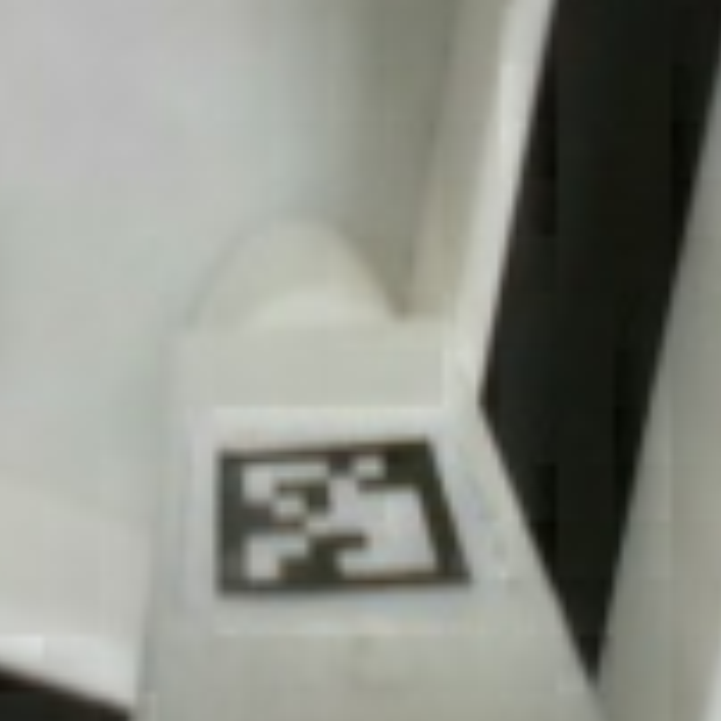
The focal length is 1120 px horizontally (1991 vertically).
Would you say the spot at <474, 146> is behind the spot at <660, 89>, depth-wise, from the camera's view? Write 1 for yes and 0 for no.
0
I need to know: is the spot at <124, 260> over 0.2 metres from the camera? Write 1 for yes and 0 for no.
0
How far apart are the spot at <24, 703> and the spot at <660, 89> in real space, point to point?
Roughly 0.100 metres
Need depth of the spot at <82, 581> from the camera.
Roughly 0.137 metres
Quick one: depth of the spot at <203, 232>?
Roughly 0.149 metres
